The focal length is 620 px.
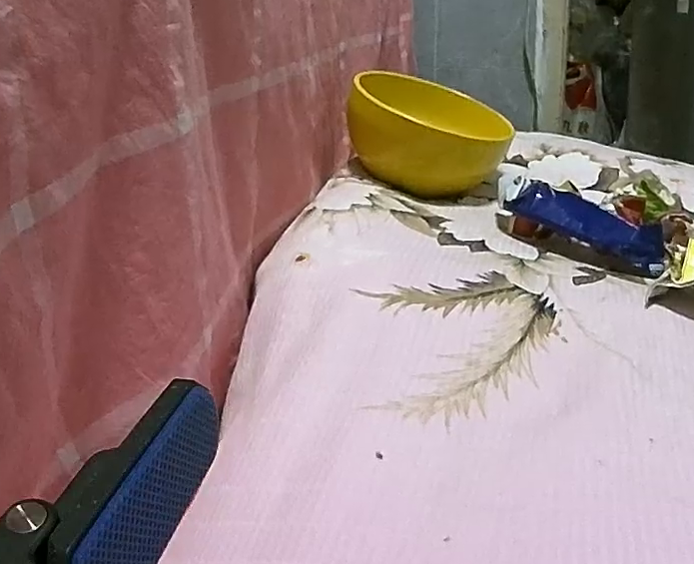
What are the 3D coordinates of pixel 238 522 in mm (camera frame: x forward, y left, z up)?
(205, 41, -85)

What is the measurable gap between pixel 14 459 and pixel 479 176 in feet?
1.245

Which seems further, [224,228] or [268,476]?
[224,228]

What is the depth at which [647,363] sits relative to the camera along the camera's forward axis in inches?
10.52

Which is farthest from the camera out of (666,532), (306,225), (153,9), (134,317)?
(306,225)

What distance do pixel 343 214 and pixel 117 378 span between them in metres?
0.207

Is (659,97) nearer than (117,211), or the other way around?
(117,211)

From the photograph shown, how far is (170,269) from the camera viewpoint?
26.6 cm

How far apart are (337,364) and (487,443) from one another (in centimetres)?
8.2

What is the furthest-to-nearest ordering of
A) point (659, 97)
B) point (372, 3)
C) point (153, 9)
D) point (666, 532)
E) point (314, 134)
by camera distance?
point (659, 97) → point (372, 3) → point (314, 134) → point (153, 9) → point (666, 532)

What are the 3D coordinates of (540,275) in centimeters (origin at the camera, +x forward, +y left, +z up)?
(34.7, -11.3, 0.3)

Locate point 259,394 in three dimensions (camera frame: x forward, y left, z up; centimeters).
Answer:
(28.0, 4.2, -5.2)

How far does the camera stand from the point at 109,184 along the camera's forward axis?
22.7cm

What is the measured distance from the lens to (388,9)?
0.646 metres

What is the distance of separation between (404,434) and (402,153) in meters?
0.253

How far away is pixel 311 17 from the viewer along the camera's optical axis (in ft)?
1.382

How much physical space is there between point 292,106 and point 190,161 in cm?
15.9

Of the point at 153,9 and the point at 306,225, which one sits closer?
the point at 153,9

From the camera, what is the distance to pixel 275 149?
0.394 m

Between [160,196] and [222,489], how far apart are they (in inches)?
4.78

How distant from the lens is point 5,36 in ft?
0.504

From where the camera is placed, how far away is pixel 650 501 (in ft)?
0.631

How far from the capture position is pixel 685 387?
0.818 ft
